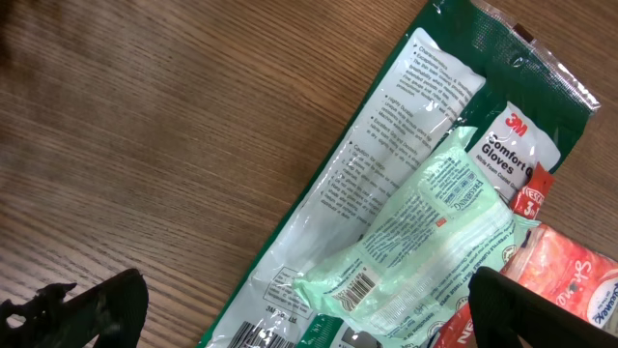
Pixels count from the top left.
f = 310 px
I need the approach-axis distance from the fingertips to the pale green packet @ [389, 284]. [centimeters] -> About 5 centimeters.
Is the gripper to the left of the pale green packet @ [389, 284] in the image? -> Yes.
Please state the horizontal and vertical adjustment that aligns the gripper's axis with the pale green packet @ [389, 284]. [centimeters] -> 4 centimeters right; 5 centimeters down.
